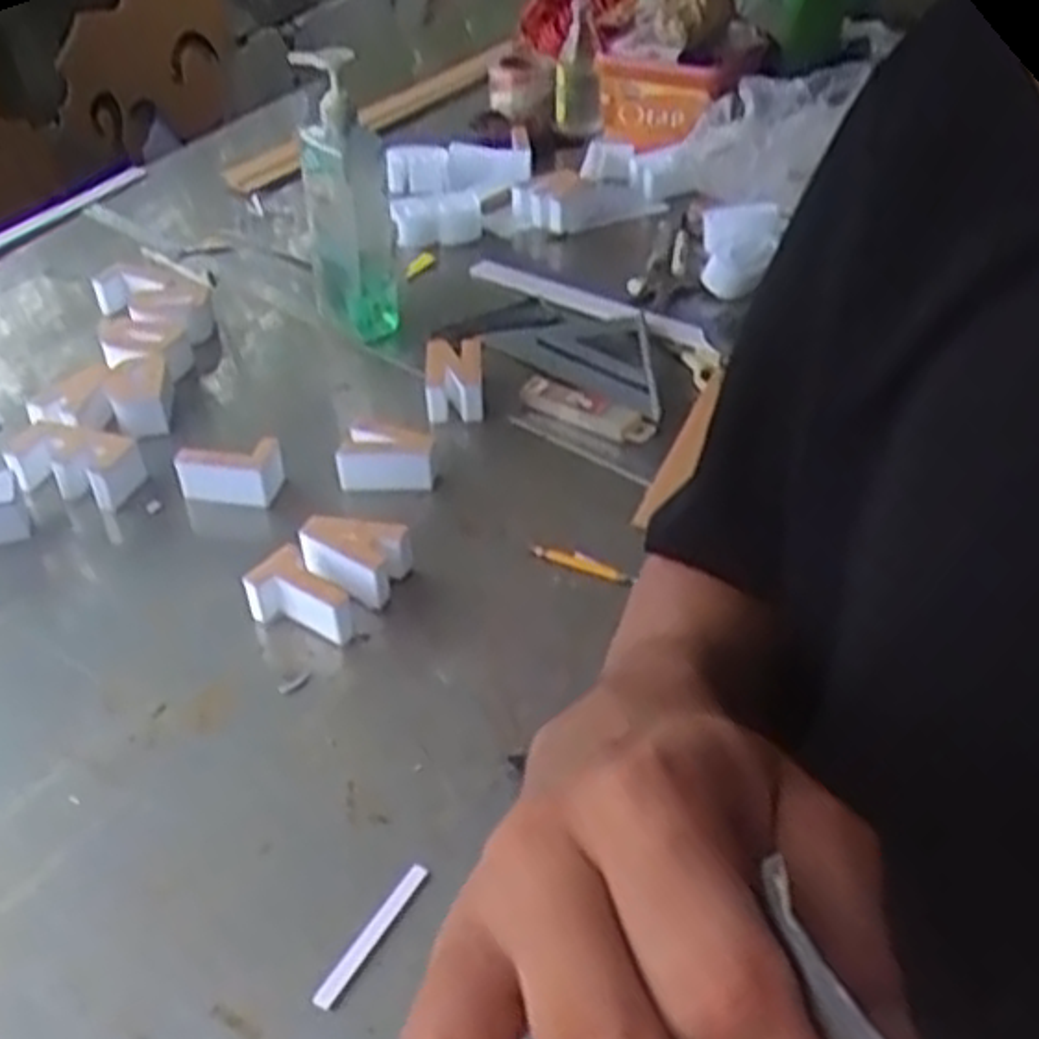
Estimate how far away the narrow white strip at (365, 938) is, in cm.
71.0
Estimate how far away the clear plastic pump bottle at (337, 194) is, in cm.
113.9
